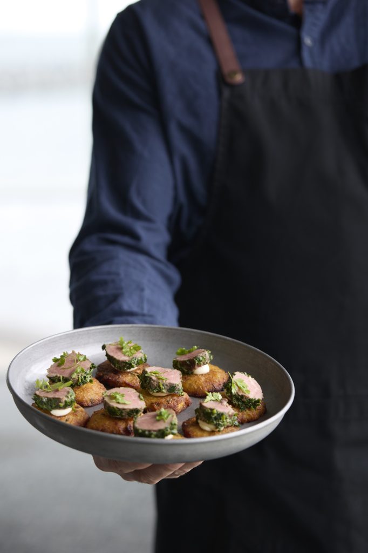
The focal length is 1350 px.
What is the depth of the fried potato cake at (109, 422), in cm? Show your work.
Edge pixels: (87, 421), (133, 433)
Physical size: about 4.3 cm
Size in the image = sqrt((133 - 87)^2 + (433 - 421)^2) = 48 px
Distance from the camera = focal length * physical size / size in the image = 1350 * 4.3 / 48 = 120.9 cm
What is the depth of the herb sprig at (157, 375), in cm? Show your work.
Edge pixels: (147, 372), (166, 380)
Physical size: about 1.9 cm
Size in the image = sqrt((166 - 147)^2 + (380 - 372)^2) = 21 px
Distance from the camera = focal length * physical size / size in the image = 1350 * 1.9 / 21 = 122.1 cm
